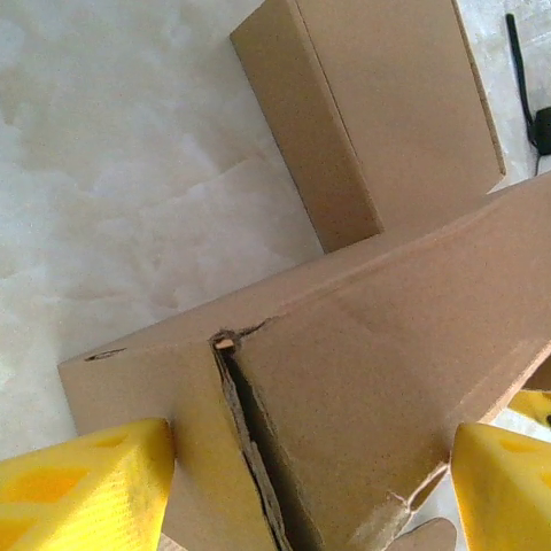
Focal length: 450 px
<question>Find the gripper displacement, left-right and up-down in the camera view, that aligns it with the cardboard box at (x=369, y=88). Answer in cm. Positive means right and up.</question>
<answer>(3.0, 5.8)</answer>
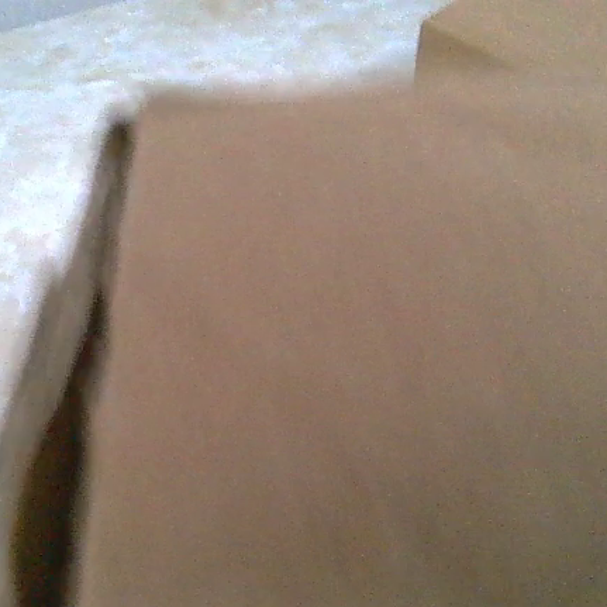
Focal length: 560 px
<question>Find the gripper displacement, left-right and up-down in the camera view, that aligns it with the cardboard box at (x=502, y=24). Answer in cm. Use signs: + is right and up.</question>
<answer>(10.4, 8.9)</answer>
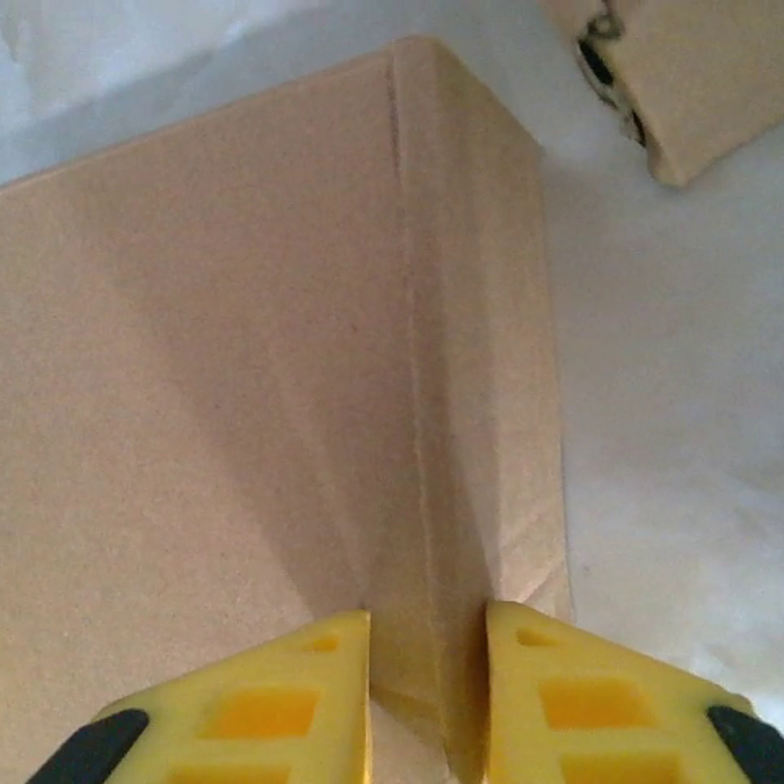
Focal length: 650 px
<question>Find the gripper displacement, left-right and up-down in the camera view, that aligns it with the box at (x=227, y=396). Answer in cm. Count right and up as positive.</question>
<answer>(-3.0, 2.9)</answer>
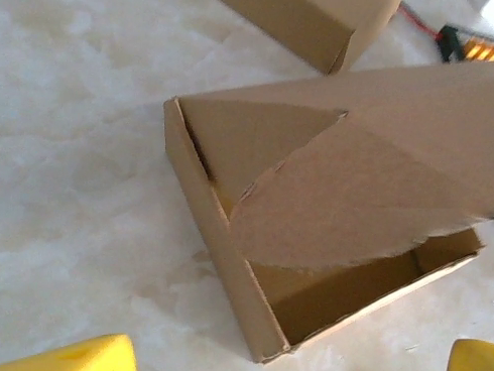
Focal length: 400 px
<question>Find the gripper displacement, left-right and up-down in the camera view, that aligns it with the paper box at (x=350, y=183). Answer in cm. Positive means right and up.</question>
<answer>(1.3, 3.8)</answer>
